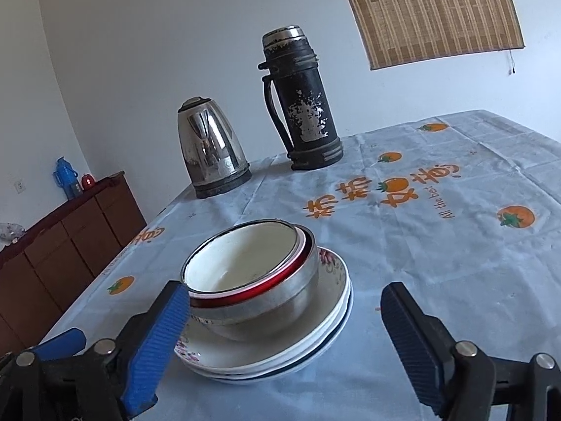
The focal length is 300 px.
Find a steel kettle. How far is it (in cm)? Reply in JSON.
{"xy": [215, 161], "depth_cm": 74.5}
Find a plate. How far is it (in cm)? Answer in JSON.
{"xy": [205, 351], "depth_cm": 23.8}
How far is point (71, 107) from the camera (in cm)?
225.4
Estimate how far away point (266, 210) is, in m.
0.566
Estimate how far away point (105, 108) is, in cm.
219.2
